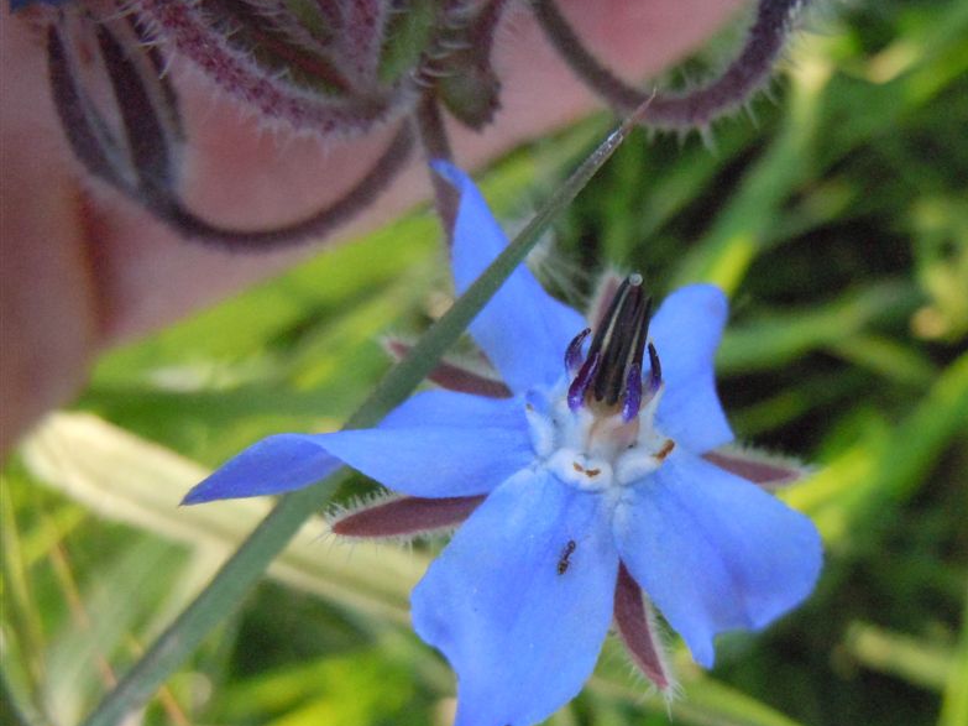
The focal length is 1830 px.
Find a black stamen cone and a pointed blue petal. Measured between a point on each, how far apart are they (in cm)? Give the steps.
Black stamen cone: at (619, 343), depth ≈ 6.5 cm
Pointed blue petal: at (392, 452), depth ≈ 6.3 cm
Difference across the image ≈ 0.9 cm
Depth difference = 6.5 - 6.3 = 0.2 cm
Total distance = √(difference across the image² + depth difference²) = √(0.9² + 0.2²) = 0.9 cm
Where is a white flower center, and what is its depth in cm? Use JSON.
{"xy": [595, 442], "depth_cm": 6.8}
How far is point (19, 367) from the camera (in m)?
0.09
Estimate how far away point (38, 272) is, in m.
0.10
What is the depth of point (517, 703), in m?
0.06
